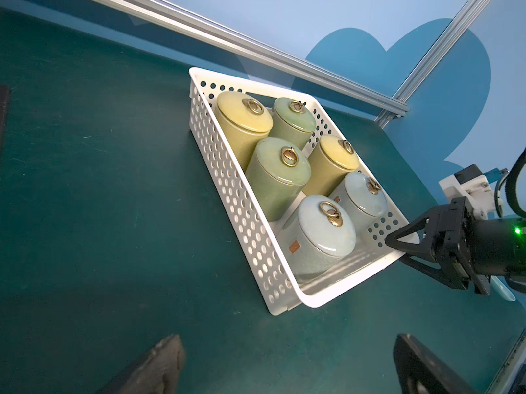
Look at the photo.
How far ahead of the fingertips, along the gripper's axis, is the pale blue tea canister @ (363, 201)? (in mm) 214
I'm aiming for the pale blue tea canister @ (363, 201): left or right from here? right
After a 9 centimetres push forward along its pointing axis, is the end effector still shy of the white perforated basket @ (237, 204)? yes
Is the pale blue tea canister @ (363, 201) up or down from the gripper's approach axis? down
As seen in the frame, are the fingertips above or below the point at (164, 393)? above
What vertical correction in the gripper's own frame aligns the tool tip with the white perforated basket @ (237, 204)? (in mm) down: 23
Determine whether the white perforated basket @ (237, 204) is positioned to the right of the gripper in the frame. no
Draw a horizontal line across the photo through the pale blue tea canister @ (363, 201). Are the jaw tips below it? yes
